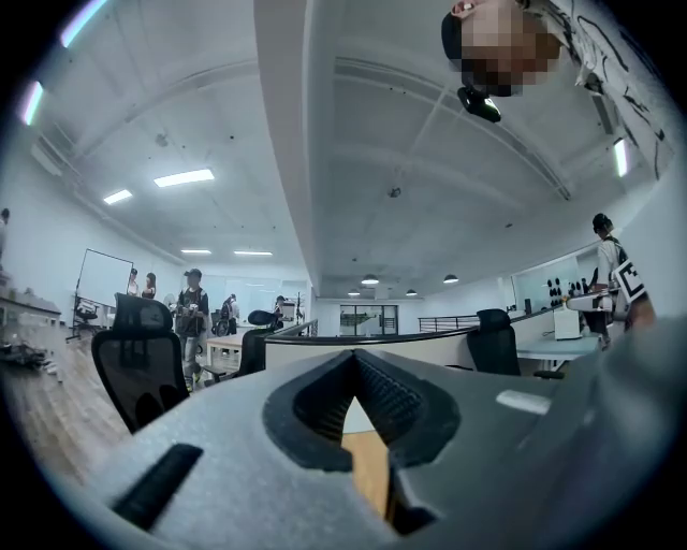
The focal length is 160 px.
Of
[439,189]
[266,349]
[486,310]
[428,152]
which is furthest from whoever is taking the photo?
[439,189]

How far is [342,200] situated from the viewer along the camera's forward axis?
3.373m

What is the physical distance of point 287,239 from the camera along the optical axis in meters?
5.186

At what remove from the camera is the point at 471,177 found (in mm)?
2455

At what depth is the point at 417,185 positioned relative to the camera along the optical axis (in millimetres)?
2867

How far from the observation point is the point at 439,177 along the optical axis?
8.554 feet

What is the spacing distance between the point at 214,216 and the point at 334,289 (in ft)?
17.239

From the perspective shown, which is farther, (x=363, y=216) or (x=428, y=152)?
(x=363, y=216)

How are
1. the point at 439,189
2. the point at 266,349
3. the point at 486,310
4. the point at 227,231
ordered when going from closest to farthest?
the point at 266,349 < the point at 486,310 < the point at 439,189 < the point at 227,231

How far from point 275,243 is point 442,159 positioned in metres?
5.233

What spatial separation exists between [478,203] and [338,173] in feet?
10.774

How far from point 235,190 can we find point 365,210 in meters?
3.019

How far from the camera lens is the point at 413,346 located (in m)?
0.936

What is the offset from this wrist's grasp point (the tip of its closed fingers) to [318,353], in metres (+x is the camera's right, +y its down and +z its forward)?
(-0.180, 0.401, 0.726)

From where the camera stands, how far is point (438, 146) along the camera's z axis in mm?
1991

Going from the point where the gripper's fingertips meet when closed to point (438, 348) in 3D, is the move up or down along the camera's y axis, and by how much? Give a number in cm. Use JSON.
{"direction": "down", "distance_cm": 46.4}

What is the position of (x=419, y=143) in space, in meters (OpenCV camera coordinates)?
(1.074, -1.985, 1.998)

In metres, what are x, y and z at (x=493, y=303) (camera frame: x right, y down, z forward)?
(5.184, 1.134, 4.669)

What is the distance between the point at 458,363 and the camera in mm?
950

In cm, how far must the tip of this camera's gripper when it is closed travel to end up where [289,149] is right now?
120.4

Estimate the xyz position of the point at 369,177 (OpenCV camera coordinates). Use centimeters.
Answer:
(38.0, -175.9, 276.3)

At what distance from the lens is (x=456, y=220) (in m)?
3.855

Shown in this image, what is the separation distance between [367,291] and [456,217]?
4.662 m

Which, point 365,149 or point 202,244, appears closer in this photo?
point 365,149

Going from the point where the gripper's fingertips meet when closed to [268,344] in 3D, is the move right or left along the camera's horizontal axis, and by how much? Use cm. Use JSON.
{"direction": "left", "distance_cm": 45.4}

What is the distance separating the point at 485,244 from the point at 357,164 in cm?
512.7

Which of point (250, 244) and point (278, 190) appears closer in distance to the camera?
point (278, 190)
